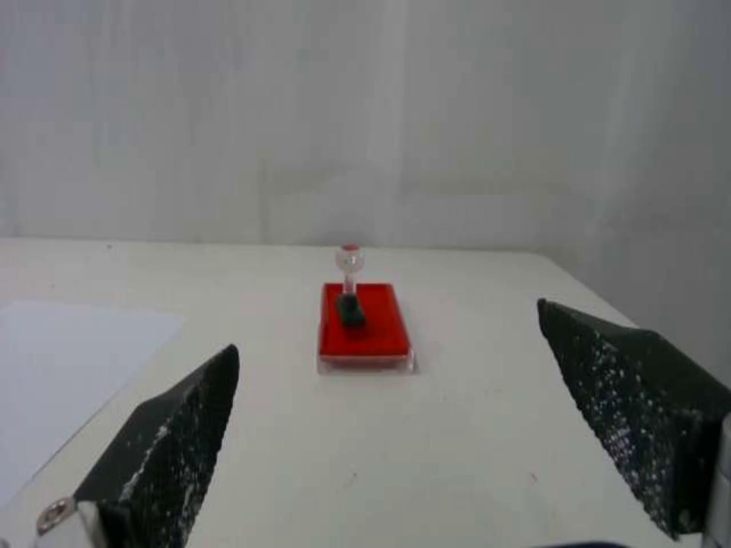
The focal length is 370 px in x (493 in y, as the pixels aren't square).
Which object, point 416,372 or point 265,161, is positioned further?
point 265,161

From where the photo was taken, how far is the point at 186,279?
1.648ft

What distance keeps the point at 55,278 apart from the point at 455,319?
51.7cm

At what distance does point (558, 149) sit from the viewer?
0.595m

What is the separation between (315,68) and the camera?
0.549m

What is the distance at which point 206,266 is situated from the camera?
1.772 ft

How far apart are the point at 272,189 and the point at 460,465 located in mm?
451

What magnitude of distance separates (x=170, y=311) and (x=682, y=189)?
78.4 centimetres

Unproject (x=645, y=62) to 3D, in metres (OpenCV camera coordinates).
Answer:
(0.424, -0.245, 0.555)

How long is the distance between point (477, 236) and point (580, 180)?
0.179m

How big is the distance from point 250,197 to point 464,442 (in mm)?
456

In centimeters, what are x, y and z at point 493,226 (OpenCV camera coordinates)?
(22.0, -6.5, 64.1)

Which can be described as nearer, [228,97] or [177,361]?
[177,361]

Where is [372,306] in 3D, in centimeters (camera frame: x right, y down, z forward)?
(0.7, 2.6, 42.8)

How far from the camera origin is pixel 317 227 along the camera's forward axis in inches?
24.60

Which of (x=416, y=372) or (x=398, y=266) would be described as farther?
(x=398, y=266)

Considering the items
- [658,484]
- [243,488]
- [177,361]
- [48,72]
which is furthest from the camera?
[48,72]

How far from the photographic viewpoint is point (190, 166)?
584 millimetres

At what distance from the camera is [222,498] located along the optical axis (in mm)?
238

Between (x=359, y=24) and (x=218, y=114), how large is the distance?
0.236m

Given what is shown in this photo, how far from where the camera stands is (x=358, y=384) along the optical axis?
1.114 feet

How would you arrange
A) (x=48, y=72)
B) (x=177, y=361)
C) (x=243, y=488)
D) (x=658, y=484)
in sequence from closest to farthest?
(x=658, y=484), (x=243, y=488), (x=177, y=361), (x=48, y=72)

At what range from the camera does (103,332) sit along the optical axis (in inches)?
15.13
